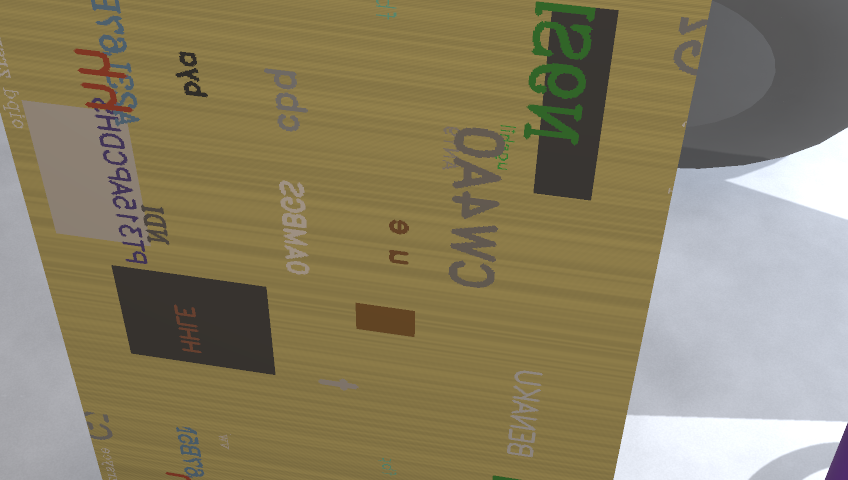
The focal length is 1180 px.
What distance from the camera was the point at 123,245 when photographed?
35.5cm

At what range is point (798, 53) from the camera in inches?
26.84

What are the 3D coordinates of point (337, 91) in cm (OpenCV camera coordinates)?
(-2.2, -3.8, 30.2)

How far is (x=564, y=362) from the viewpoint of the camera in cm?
35.4

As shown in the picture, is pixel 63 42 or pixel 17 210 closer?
pixel 63 42

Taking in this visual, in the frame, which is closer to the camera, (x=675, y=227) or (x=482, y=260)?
(x=482, y=260)

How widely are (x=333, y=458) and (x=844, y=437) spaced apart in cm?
17.5

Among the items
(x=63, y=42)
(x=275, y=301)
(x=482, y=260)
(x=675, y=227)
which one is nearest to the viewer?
(x=63, y=42)

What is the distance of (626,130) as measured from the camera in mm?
294

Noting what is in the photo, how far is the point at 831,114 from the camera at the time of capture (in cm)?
62.2

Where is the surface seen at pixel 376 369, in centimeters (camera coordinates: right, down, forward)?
(-1.5, 4.1, 37.2)

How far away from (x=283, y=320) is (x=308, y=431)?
0.175 feet

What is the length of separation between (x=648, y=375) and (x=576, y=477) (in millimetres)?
129

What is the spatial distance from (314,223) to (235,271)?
0.114 feet

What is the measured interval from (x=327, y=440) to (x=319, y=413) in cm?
1.4

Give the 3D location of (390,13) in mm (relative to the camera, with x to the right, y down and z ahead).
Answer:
(-8, -54, 284)

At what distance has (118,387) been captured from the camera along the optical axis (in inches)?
15.84

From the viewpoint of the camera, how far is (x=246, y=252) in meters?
0.347

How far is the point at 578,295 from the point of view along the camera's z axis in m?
0.335

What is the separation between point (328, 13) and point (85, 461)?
0.847ft

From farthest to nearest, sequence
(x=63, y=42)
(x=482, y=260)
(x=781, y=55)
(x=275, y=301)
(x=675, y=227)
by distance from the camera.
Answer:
(x=781, y=55) > (x=675, y=227) > (x=275, y=301) > (x=482, y=260) > (x=63, y=42)

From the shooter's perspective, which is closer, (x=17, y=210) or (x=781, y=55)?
(x=17, y=210)

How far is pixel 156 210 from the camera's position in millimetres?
342
